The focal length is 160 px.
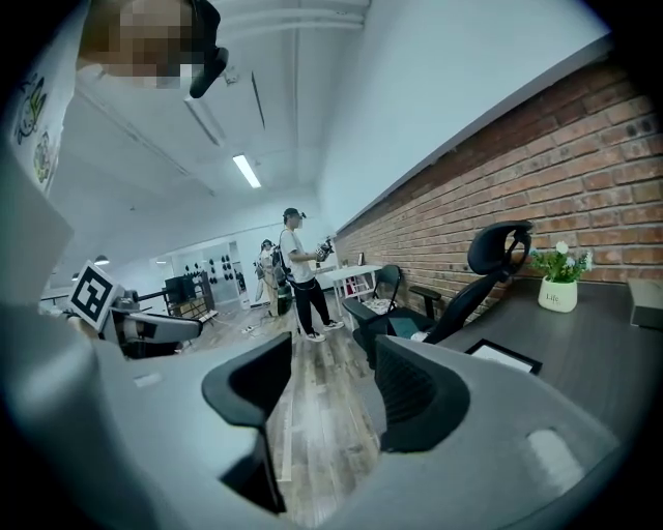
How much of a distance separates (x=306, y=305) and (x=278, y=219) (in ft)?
8.967

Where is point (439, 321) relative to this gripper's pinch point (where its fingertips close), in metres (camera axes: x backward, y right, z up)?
(-0.260, 0.301, -0.114)

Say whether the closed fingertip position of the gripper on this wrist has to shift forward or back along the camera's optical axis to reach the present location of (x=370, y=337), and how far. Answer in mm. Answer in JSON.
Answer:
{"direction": "forward", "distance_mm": 636}

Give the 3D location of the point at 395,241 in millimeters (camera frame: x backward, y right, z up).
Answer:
(-1400, 586, 174)

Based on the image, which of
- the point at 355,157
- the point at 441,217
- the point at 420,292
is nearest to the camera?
the point at 441,217

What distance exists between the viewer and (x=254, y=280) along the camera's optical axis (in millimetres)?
3743

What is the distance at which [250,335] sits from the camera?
2238 mm

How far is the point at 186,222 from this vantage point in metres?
3.185

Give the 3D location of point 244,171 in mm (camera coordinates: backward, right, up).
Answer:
(-2365, -1538, 1576)

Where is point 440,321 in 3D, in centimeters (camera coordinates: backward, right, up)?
(-36.2, 29.4, -16.5)

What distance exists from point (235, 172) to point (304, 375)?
11.849 feet

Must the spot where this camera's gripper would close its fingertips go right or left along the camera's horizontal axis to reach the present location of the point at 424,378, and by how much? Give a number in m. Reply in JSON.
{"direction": "right", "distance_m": 0.043}

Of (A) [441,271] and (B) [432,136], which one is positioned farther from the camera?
(A) [441,271]

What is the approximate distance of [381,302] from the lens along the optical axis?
1.523 metres

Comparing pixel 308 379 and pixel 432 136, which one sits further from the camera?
pixel 308 379

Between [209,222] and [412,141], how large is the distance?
4474 millimetres

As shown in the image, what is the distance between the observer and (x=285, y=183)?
12.262 ft

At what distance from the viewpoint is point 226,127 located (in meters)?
1.538

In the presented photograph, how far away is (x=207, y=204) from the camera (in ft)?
10.910

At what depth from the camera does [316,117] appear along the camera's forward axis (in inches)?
71.79

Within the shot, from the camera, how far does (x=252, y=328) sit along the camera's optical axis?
8.179 feet

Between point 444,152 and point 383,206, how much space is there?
0.829 metres

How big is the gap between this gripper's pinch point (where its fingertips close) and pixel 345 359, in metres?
1.538

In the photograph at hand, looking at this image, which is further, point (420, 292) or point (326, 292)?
point (326, 292)

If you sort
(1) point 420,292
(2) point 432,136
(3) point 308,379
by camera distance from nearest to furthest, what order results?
1. (2) point 432,136
2. (1) point 420,292
3. (3) point 308,379

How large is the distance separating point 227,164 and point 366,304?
328.8cm

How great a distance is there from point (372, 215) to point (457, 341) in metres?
1.584
